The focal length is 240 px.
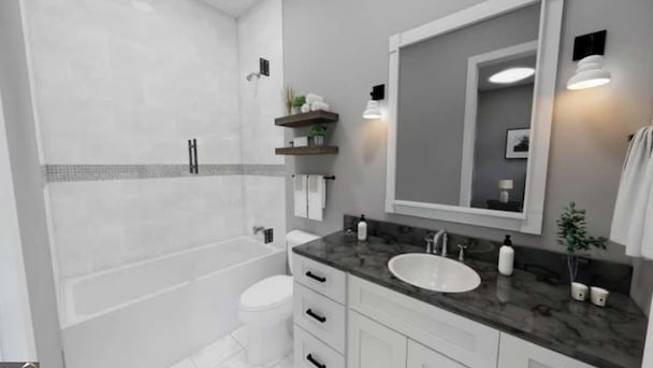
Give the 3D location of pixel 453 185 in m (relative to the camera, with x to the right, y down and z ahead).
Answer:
(0.73, 0.01, 1.37)

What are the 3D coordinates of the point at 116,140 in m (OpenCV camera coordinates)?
(-1.74, -0.36, 1.96)

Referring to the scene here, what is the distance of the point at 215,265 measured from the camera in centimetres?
258

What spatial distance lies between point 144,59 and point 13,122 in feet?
5.20

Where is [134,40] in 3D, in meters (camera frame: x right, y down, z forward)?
(-1.62, -1.20, 2.01)

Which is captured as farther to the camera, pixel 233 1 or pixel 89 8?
pixel 233 1

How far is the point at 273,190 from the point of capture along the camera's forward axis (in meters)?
2.41

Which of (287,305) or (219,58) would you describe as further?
(219,58)

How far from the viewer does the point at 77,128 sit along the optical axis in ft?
5.88

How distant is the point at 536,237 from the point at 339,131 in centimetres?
131

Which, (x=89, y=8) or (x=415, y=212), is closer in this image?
(x=415, y=212)

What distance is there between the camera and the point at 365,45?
163 centimetres

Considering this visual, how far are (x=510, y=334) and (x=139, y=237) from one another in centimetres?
265

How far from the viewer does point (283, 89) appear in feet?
7.23

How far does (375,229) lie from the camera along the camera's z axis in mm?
1655

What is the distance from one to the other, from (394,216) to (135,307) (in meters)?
1.79

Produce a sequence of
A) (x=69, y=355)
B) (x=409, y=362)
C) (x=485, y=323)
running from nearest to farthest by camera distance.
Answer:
(x=485, y=323), (x=409, y=362), (x=69, y=355)

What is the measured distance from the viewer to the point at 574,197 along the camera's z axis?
1.03m

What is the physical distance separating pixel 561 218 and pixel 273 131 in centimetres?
213

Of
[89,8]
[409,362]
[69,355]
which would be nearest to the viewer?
[409,362]

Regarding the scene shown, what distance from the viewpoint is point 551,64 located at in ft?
3.42

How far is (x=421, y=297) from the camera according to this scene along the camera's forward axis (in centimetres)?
92

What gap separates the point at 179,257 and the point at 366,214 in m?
1.91
